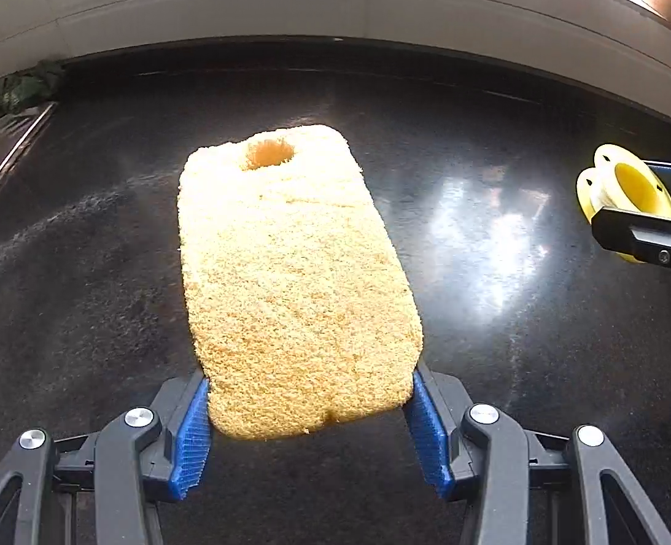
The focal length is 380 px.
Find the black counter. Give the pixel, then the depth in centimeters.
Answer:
(520, 244), 28.4 centimeters

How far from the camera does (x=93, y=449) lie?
2.66 inches

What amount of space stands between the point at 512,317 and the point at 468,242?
0.07 metres

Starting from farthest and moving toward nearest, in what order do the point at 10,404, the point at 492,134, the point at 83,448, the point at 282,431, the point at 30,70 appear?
1. the point at 30,70
2. the point at 492,134
3. the point at 10,404
4. the point at 282,431
5. the point at 83,448

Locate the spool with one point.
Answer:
(624, 194)

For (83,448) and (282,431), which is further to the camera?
(282,431)

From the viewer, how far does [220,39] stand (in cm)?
38.3

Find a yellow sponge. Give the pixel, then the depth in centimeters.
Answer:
(294, 274), 10.6 centimeters

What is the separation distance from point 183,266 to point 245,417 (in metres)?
0.05

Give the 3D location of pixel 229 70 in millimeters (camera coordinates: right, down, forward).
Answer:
(-130, -253, 411)

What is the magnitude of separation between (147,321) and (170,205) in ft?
0.35

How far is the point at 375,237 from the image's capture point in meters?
0.11

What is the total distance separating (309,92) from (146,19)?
9.70 inches

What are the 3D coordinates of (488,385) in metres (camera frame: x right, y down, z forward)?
(0.102, 0.075, 0.229)

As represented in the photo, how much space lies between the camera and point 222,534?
179mm

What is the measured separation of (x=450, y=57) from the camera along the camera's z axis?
361 mm

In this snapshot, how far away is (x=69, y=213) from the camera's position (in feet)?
0.98

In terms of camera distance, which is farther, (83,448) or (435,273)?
(435,273)

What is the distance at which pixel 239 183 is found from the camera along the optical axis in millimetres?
121

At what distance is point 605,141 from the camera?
0.36 metres
